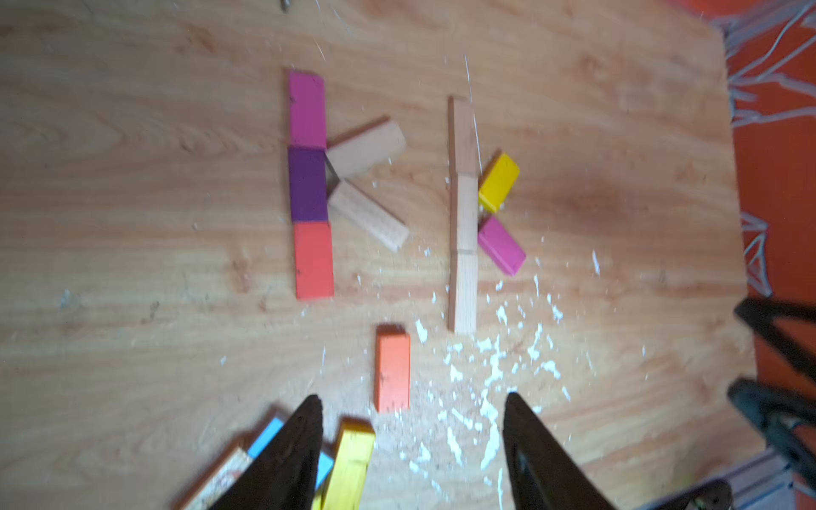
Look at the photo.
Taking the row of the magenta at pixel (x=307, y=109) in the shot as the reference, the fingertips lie below it.
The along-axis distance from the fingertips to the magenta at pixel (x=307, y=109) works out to 0.21 m.
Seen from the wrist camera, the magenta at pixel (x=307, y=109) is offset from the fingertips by 0.09 m left.
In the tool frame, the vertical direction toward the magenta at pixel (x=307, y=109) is up.
